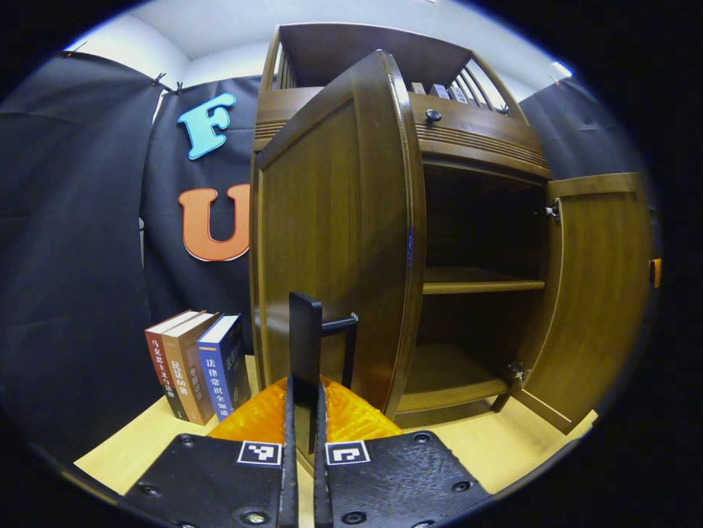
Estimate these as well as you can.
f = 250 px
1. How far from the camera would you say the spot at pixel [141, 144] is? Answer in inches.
That's 21.3 in.
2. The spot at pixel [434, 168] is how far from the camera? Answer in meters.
It's roughly 0.339 m from the lens.
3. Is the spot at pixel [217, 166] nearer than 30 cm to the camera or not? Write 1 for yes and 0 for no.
0
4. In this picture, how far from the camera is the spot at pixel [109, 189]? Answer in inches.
Looks like 17.5 in.
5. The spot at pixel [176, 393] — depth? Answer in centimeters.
Maybe 31.4 cm.
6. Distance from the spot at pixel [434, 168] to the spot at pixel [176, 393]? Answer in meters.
Roughly 0.644 m in a straight line.
